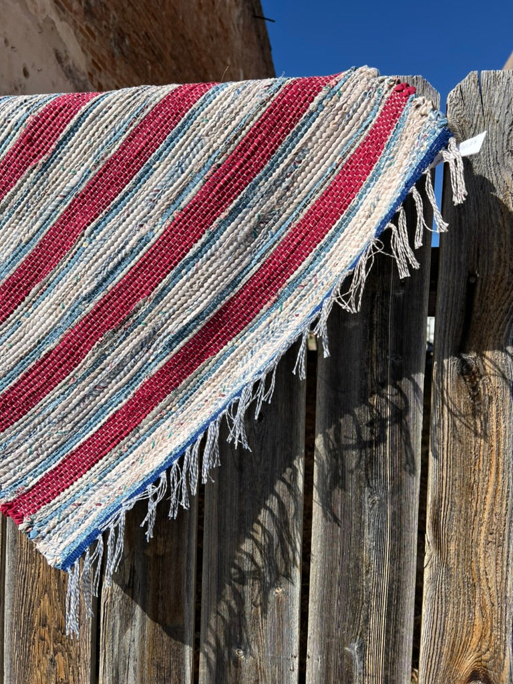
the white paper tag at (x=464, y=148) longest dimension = 0.080 metres
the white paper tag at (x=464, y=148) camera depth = 0.731 metres
